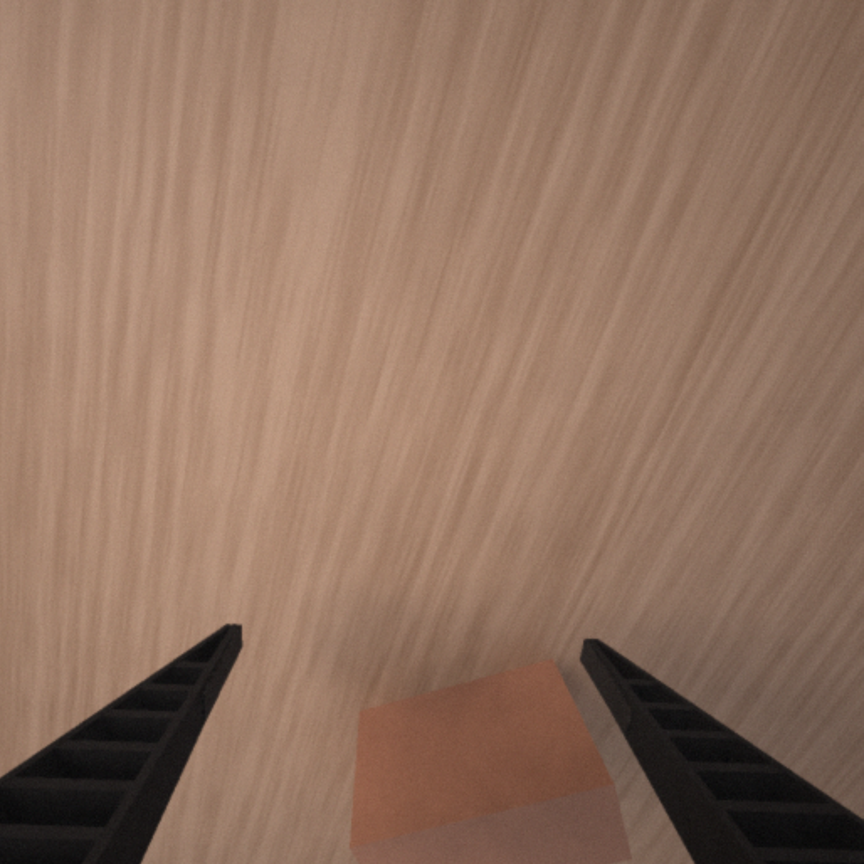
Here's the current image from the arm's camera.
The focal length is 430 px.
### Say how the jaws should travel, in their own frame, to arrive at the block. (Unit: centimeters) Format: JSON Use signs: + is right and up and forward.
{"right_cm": 1.9, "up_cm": -4.3, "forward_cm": -0.7}

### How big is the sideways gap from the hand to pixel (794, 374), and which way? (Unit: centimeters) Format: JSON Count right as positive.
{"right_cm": 10.8}

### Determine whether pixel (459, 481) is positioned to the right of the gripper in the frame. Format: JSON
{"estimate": true}

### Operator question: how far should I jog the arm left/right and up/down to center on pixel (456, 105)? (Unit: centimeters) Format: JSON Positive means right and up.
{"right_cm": 0.9, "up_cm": 13.0}

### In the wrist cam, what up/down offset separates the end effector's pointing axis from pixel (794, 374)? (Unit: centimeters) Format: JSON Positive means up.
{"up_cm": 6.9}

